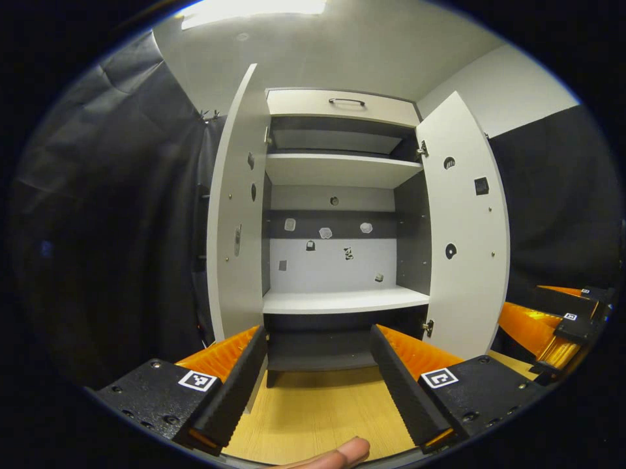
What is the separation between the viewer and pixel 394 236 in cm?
80.2

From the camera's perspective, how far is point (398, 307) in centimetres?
50.2

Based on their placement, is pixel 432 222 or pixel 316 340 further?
pixel 316 340

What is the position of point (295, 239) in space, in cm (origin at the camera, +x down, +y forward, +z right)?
(2.1, 78.2, -6.5)

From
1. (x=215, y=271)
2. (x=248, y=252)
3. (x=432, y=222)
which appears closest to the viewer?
(x=215, y=271)

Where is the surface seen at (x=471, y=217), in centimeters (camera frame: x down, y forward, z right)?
(-4.2, 34.2, 33.0)

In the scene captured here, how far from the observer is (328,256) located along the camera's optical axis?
2.590 feet

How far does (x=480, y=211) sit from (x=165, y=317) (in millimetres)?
1044

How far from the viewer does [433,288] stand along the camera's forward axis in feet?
1.599

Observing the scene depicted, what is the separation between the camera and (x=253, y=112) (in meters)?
0.342

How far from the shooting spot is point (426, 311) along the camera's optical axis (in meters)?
0.517

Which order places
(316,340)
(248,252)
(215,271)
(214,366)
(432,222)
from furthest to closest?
(316,340) > (432,222) > (248,252) > (215,271) > (214,366)

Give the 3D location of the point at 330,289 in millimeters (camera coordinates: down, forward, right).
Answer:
(244, 786, 67)

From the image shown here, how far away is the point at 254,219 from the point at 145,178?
1.601ft

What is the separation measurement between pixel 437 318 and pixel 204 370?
0.571 meters

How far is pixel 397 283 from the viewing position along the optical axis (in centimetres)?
78.0

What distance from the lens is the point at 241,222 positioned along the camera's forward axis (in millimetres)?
351

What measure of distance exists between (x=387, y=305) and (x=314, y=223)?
0.432m

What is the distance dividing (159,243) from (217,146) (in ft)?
2.070

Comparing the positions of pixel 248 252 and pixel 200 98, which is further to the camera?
pixel 200 98

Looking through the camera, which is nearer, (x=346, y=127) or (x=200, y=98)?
(x=346, y=127)

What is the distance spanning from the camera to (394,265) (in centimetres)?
80.1

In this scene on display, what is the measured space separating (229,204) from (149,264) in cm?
55.6
